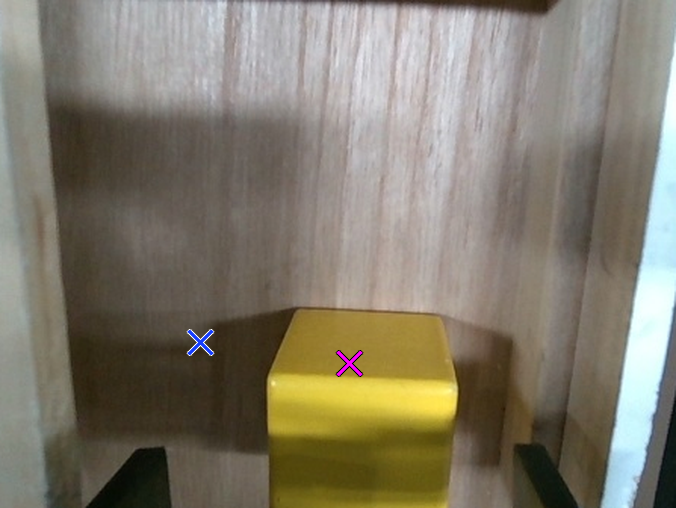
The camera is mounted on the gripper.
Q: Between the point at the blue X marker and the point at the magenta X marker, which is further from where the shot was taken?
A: the point at the blue X marker
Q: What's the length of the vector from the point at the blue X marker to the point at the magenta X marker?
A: 64mm
